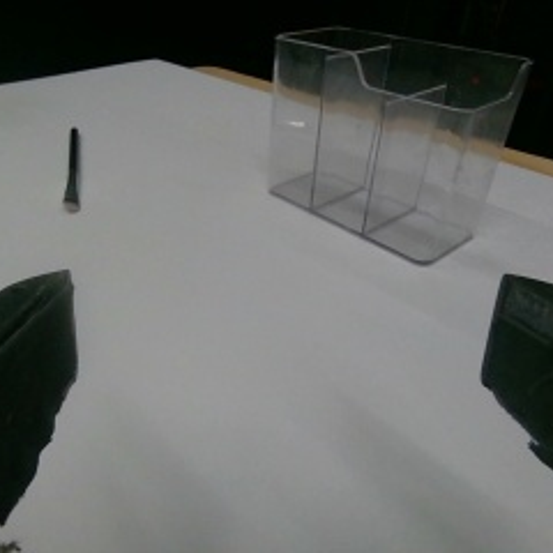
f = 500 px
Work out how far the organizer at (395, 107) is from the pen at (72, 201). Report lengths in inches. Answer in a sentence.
They're about 8.1 inches apart.
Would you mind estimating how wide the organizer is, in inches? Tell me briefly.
Somewhere near 5.2 inches.
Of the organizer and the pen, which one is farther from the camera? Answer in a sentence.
I'd go with the pen.
